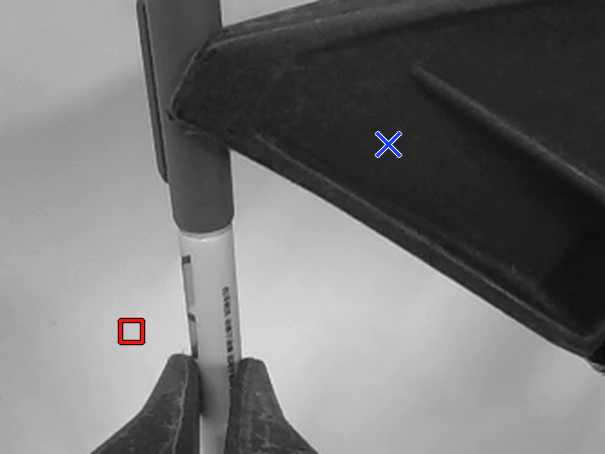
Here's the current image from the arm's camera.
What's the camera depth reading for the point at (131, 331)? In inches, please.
About 11.9 inches
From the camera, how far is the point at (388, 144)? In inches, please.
About 4.5 inches
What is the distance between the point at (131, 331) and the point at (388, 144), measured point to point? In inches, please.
About 8.5 inches
